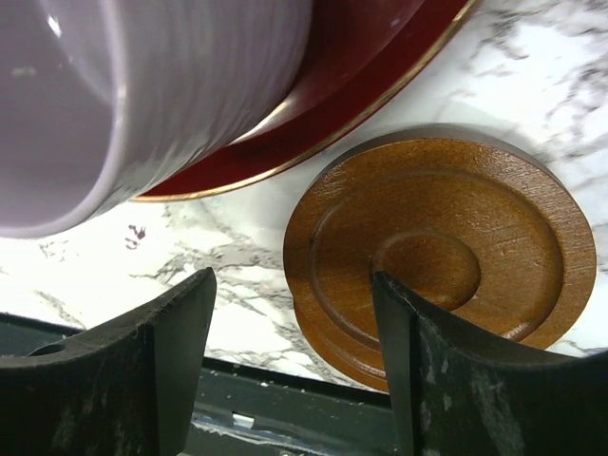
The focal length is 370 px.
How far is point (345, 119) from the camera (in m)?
0.112
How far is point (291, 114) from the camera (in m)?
0.135
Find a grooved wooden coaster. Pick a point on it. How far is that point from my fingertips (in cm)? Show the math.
Where the fingertips would meet: at (292, 279), depth: about 14.9 cm
Grooved wooden coaster: at (465, 218), depth: about 13.2 cm
Forward = object depth - fingertip depth = 13.2 - 14.9 = -1.7 cm
Right of the fingertips: about 6.2 cm
Down from the fingertips: about -2.4 cm
Distance = sqrt(forward^2 + right^2 + down^2) = sqrt((-1.7)^2 + 6.2^2 + (-2.4)^2) = 6.9 cm
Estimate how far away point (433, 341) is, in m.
0.079
